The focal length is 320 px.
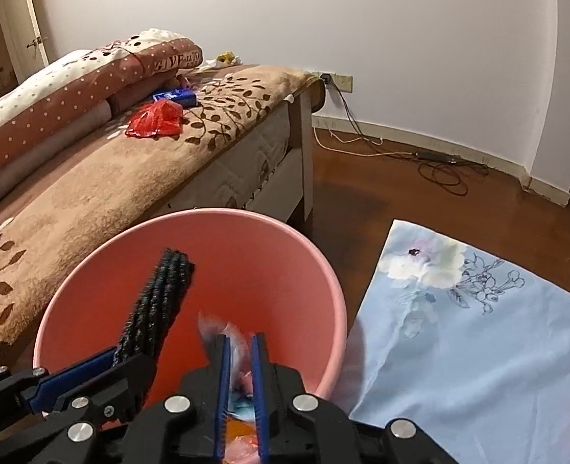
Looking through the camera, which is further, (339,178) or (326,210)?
(339,178)

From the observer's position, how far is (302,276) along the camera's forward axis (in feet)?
0.757

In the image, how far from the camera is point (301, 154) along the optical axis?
2.952 ft

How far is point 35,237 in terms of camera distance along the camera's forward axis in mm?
290

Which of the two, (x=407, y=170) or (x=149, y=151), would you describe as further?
(x=407, y=170)

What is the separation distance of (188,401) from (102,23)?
2555 mm

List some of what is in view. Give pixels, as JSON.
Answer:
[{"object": "blurred wrapper", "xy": [242, 373]}]

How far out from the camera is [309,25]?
133.5cm

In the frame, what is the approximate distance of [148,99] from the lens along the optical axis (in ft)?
2.030

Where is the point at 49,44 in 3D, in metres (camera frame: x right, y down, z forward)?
(-2.015, -1.808, 1.868)

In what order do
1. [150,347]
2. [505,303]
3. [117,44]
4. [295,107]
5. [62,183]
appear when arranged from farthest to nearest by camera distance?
[295,107]
[117,44]
[62,183]
[505,303]
[150,347]

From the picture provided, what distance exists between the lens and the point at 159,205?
39.3cm

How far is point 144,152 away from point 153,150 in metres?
0.014

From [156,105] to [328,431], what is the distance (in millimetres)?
531

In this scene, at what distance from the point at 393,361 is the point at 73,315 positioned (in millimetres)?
247

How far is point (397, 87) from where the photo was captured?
1.378 metres

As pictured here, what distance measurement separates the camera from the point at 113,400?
9.5 centimetres

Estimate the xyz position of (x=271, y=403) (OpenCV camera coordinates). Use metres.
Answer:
(-0.002, 0.046, 0.077)
